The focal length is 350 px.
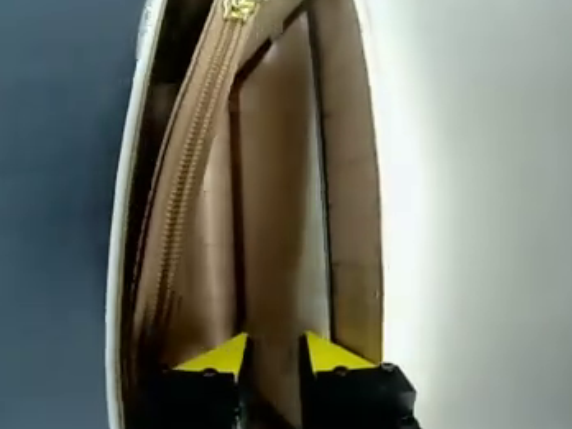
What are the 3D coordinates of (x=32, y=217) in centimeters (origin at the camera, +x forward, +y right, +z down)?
(13.9, -12.5, 0.3)

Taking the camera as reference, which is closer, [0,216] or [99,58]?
[0,216]

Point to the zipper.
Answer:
(191, 158)

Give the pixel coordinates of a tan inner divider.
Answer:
(281,191)

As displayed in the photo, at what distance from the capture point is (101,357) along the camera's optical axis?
0.504 ft

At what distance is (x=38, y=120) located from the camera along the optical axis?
5.50 inches

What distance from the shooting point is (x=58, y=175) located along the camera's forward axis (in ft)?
0.480

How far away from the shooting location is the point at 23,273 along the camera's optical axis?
0.135 metres

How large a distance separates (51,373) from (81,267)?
2.46 inches

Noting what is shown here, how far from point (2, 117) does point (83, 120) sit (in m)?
0.047

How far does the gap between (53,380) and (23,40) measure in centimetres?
18.4

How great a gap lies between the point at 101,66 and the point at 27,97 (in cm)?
4.5

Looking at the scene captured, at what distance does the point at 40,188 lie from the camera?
0.141 meters

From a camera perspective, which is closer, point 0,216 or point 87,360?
point 0,216

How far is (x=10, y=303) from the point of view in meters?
0.130

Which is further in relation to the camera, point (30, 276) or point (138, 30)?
point (138, 30)

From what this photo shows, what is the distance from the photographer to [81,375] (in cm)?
14.6

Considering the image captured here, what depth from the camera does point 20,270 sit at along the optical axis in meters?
0.134

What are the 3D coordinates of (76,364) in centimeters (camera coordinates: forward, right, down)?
(14.6, -10.8, 7.9)
